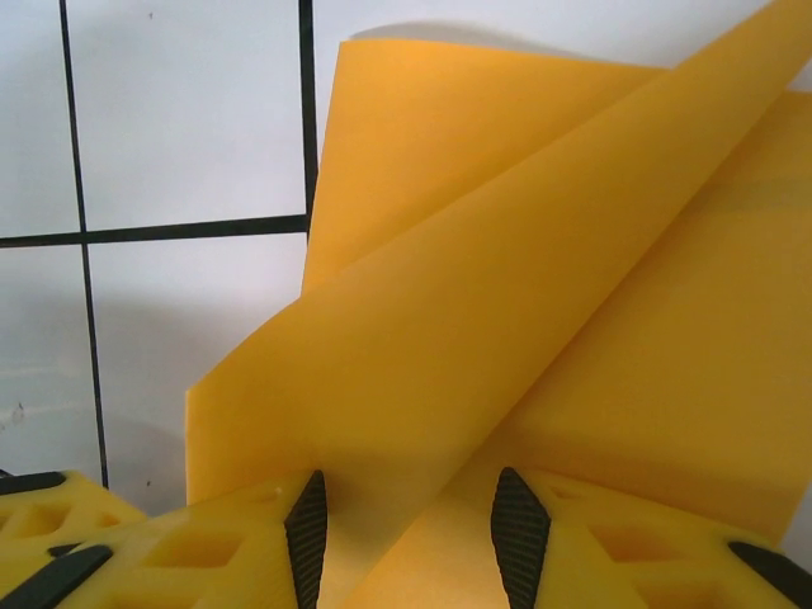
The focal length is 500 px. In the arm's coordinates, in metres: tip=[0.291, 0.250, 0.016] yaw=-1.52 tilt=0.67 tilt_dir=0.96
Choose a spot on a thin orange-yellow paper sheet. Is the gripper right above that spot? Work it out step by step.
Thin orange-yellow paper sheet: at (489, 209)
Where the gripper would land: (417, 494)
Offset right in the picture ≈ 0.016 m
Offset up in the picture ≈ 0.051 m
Picture right, in the arm's axes = (cos(yaw), sin(yaw)) = (cos(-1.52), sin(-1.52)) = (0.051, -0.999)
Picture up, in the arm's axes = (-sin(yaw), cos(yaw)) = (0.999, 0.051)
Move = offset right * picture right + offset up * picture up = 0.016 * (0.051, -0.999) + 0.051 * (0.999, 0.051) = (0.052, -0.013) m
New position = tip + move = (0.291, 0.250) + (0.052, -0.013) = (0.343, 0.237) m
Distance to move = sqrt(0.052^2 + (-0.013)^2) = 0.054 m
Lined up (within 0.02 m)? 0.054 >= 0.02, so no
